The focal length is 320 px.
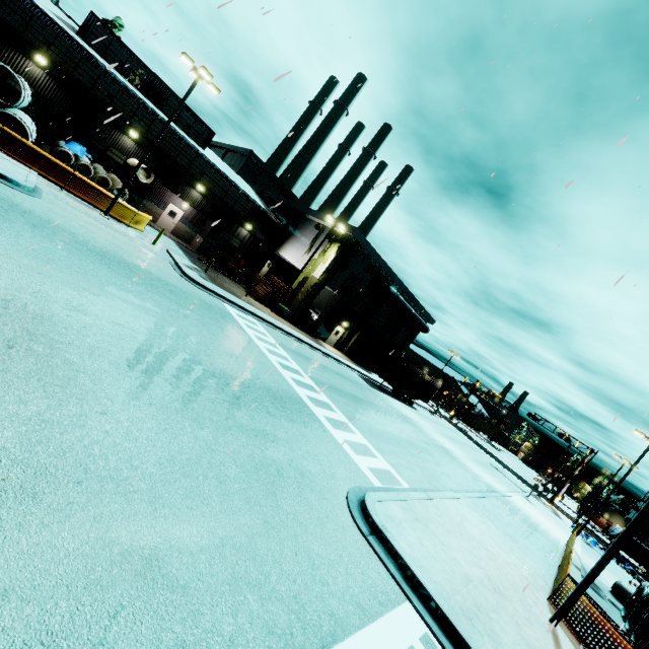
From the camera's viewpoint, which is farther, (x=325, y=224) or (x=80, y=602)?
(x=325, y=224)

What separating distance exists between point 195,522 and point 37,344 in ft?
14.4

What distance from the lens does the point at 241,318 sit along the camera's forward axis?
64.5 feet

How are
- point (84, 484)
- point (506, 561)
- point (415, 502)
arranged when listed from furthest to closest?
1. point (506, 561)
2. point (415, 502)
3. point (84, 484)

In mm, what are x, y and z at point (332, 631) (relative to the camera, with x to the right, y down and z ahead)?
(110, 4446, 4703)

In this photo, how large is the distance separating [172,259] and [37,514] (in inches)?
783

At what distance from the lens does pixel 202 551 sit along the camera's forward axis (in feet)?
14.7

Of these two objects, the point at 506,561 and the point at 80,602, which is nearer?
the point at 80,602

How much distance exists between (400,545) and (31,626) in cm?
685

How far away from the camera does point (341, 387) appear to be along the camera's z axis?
68.8 ft

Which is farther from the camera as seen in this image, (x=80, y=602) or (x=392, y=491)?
(x=392, y=491)

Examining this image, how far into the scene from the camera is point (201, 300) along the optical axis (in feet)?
55.9

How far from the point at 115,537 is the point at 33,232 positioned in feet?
36.0

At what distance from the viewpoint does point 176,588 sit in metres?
3.84

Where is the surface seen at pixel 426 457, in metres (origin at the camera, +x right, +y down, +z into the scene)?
(6.03, 7.88, 19.19)

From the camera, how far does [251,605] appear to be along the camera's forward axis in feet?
14.0

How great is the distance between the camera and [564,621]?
9930mm

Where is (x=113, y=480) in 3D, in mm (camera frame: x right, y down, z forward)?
(-2960, 2179, 4543)

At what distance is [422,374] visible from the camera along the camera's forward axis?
5828 cm

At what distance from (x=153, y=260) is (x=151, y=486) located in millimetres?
16097

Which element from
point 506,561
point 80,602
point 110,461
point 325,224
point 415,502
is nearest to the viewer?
point 80,602

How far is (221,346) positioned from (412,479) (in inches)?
379

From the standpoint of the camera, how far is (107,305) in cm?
929
